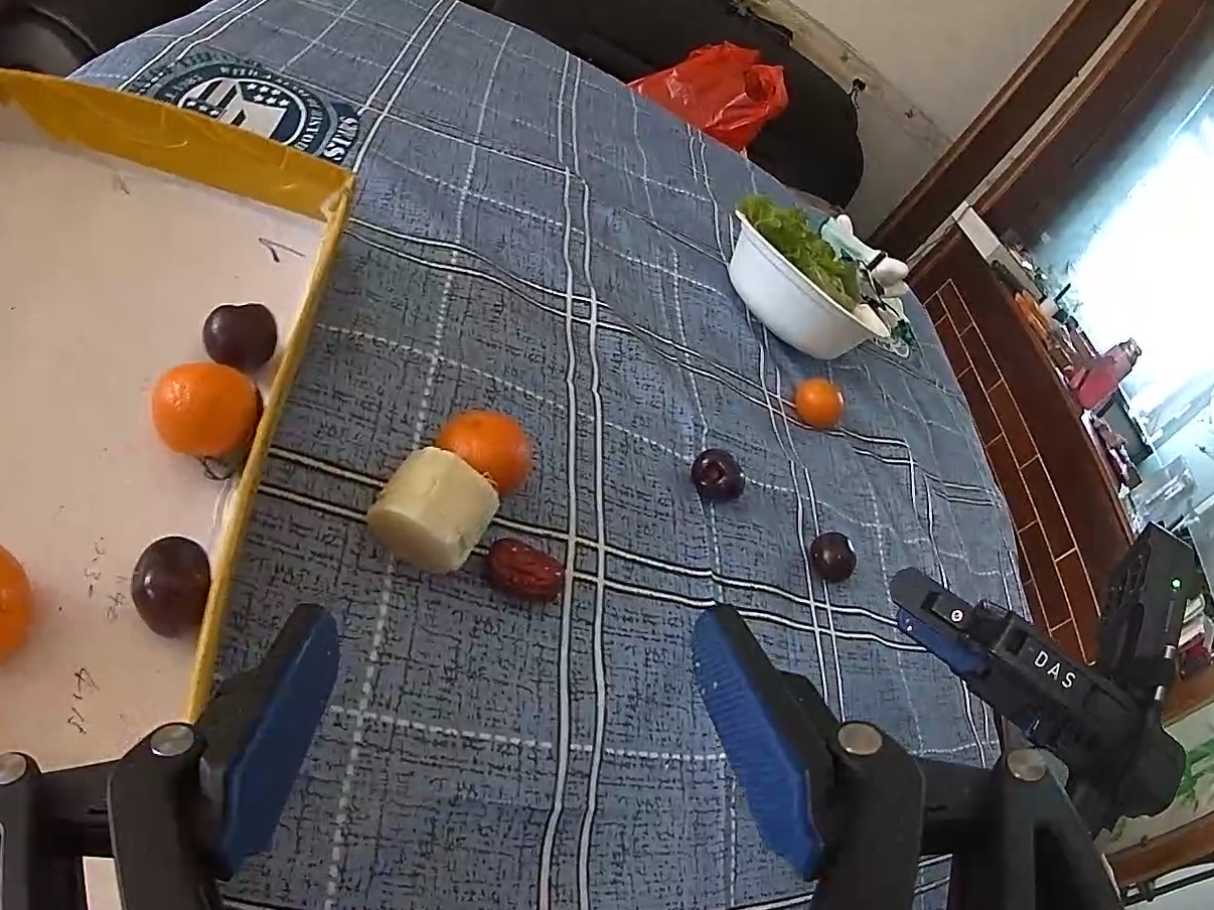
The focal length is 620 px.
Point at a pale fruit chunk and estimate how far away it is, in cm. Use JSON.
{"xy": [432, 509], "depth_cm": 19.8}
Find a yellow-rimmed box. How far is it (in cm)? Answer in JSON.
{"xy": [41, 196], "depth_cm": 20.9}
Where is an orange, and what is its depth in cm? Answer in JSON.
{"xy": [203, 405], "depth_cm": 17.8}
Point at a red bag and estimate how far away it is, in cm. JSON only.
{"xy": [723, 92], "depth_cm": 95.7}
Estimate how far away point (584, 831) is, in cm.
18.5
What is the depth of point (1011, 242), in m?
1.080
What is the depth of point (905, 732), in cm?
27.4
